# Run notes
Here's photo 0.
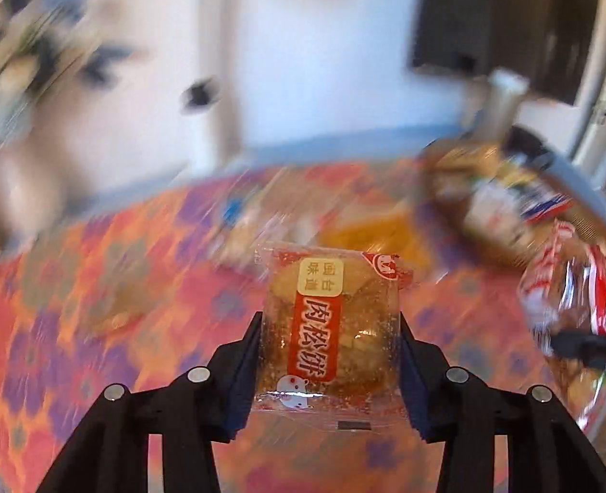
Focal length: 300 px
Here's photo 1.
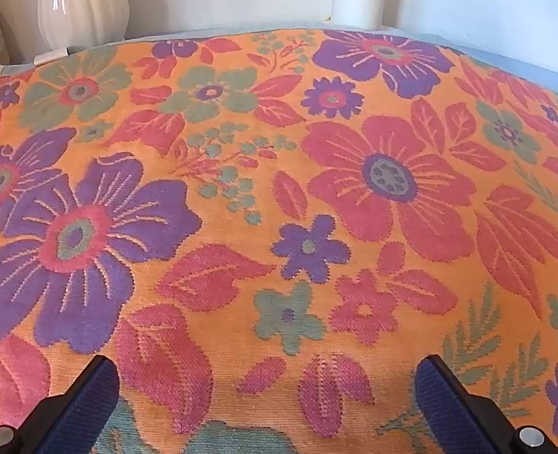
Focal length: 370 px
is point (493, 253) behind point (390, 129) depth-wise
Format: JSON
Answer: {"answer": false}
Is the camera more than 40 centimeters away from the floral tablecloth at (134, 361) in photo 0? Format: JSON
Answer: {"answer": false}
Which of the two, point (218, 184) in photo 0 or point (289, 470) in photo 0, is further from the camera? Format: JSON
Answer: {"answer": "point (218, 184) in photo 0"}
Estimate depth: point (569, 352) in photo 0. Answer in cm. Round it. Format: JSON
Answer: {"answer_cm": 11}
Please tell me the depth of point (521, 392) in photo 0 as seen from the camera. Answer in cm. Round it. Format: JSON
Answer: {"answer_cm": 19}
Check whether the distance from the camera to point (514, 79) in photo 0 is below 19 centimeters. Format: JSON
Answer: {"answer": false}
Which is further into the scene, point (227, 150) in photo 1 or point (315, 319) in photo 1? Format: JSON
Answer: {"answer": "point (227, 150) in photo 1"}
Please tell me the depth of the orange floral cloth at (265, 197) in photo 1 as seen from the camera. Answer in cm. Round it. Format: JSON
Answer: {"answer_cm": 18}
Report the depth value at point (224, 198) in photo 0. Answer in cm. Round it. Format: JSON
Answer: {"answer_cm": 33}
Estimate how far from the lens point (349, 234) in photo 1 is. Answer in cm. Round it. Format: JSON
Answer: {"answer_cm": 16}
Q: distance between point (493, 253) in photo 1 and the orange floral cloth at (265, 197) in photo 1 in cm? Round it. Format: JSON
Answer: {"answer_cm": 11}
